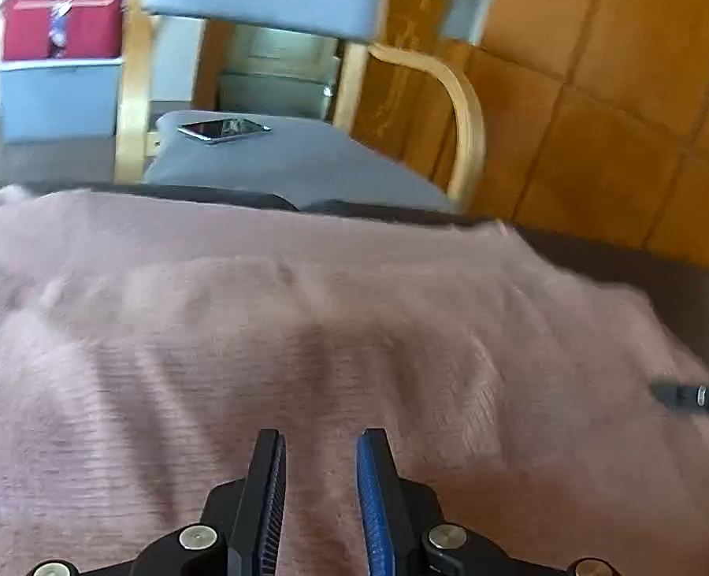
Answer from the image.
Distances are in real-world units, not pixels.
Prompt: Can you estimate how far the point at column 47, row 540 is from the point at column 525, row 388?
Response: I get 18.2 centimetres.

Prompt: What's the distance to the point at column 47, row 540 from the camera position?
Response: Around 9.7 centimetres.

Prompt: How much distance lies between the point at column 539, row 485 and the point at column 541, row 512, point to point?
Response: About 1.1 centimetres, straight-line.

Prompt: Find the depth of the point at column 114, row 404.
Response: Its depth is about 12.9 centimetres.

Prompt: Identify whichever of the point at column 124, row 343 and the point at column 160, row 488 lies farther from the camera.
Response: The more distant is the point at column 124, row 343.

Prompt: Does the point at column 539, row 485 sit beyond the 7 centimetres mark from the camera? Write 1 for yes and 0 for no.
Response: 1

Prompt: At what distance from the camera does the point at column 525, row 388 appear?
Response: 19.2 centimetres, roughly.

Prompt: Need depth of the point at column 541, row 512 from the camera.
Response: Roughly 14.9 centimetres.

